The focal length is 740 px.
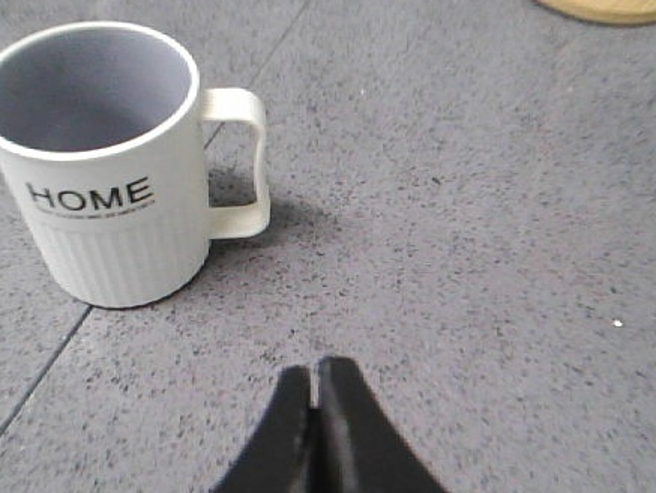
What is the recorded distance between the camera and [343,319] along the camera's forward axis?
325 mm

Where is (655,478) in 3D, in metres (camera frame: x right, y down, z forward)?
(0.122, 0.086, 0.286)

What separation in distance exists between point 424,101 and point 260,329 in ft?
0.584

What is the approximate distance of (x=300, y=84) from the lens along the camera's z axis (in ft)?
1.407

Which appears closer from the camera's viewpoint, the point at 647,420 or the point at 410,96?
the point at 647,420

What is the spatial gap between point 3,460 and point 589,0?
1.377 feet

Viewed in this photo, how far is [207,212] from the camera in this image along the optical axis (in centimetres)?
32.2

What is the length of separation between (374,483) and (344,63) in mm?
387

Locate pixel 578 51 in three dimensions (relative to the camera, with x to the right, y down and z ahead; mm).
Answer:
(154, -120, 457)

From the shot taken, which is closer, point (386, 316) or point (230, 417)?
point (230, 417)

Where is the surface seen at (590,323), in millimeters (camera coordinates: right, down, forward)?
(114, 33, 329)

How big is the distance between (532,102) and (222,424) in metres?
0.256

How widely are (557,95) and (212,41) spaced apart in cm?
20.9

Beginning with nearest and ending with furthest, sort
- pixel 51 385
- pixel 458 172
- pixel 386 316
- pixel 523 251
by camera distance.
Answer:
pixel 51 385 → pixel 386 316 → pixel 523 251 → pixel 458 172

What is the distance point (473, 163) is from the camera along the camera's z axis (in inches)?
15.40

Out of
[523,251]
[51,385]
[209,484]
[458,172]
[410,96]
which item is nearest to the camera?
[209,484]

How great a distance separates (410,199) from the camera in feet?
1.223

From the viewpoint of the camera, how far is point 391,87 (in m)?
0.429

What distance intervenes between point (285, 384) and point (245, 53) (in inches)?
14.62

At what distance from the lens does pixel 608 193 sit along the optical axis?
38.0 centimetres

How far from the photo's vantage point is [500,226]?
36.3 centimetres

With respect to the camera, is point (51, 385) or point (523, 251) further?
point (523, 251)

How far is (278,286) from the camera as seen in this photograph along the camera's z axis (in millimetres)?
335
